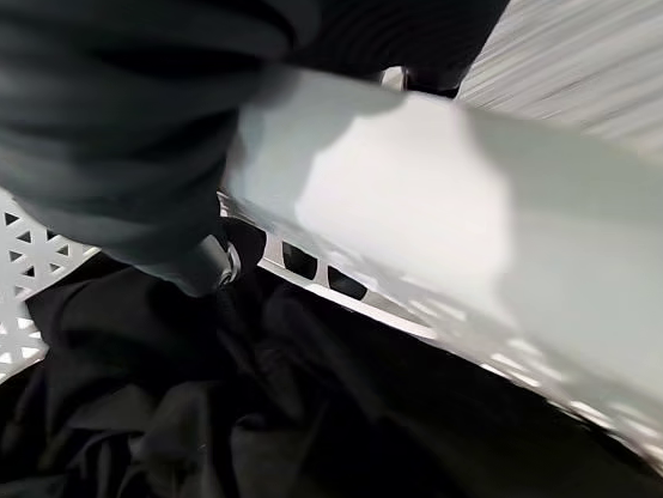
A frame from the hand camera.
Find the depth of the spot at pixel (553, 477).
a: 2.8 in
b: 10.1 in
c: 6.6 in
d: 4.3 in
=> d
Farther one, the spot at pixel (35, 263) or the spot at pixel (341, 132)?
a: the spot at pixel (341, 132)
b: the spot at pixel (35, 263)
=> b
Where along the depth axis is the spot at pixel (655, 305), counting from the camera?
a: 0.9 in
b: 4.2 in
c: 1.9 in
=> c
Determine whether the spot at pixel (62, 223) is positioned at a distance of less than 2 in from the camera.
a: Yes
b: No
=> b
Guess how far the spot at pixel (28, 121) is from the lens.
a: 1.7 in
b: 5.1 in
c: 1.0 in
d: 2.9 in
=> a
Please compute the straight-line distance between the spot at pixel (475, 4) and the spot at pixel (35, 263).
a: 17.4 in
b: 4.1 in
c: 8.4 in
=> c
Give the 3D distance separating the spot at pixel (553, 477) and the spot at pixel (62, 223).
a: 5.5 in
b: 3.4 in
c: 9.0 in
=> a
